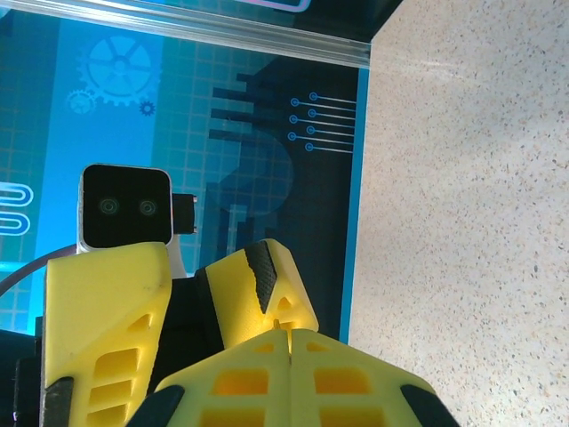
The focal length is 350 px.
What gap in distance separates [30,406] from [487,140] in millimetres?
395

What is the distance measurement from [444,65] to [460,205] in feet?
0.604

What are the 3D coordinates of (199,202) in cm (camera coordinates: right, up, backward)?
(-17.3, 3.0, -69.8)

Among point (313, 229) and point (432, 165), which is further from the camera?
point (313, 229)

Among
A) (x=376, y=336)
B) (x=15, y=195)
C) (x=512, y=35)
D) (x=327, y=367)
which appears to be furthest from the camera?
(x=15, y=195)

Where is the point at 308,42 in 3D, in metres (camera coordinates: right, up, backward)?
(0.046, 0.362, -0.717)

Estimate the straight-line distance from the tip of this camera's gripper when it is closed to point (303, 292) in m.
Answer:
0.025

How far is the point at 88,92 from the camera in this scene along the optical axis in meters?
0.664

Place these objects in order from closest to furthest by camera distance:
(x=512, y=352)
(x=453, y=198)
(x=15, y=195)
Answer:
(x=512, y=352) → (x=453, y=198) → (x=15, y=195)

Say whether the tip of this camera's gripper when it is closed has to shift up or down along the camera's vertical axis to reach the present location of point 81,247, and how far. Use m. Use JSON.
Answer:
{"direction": "up", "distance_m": 0.021}

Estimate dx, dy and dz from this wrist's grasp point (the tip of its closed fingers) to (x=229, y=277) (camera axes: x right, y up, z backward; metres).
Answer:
(-0.023, 0.012, -0.039)

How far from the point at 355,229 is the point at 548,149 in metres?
0.463

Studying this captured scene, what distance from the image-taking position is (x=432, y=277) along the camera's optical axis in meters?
0.416

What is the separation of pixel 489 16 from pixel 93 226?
1.379 feet

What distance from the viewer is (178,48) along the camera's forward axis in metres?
0.696

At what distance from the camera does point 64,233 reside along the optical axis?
0.651m

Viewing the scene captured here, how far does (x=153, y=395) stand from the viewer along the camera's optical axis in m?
0.061

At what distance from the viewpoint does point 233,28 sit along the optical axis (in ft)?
2.267

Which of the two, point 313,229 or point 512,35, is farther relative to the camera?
point 313,229

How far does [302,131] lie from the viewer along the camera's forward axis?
739 millimetres

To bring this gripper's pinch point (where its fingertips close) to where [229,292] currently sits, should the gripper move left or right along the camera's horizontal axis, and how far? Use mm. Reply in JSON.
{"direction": "left", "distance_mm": 23}

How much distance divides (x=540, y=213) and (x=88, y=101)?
0.735m

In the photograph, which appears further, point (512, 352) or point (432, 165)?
point (432, 165)

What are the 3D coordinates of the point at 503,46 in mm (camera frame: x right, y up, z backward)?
(213, 166, -336)

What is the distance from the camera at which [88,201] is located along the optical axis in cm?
16.3

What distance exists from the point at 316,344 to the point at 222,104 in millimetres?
694

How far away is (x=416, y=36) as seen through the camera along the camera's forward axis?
1.669ft
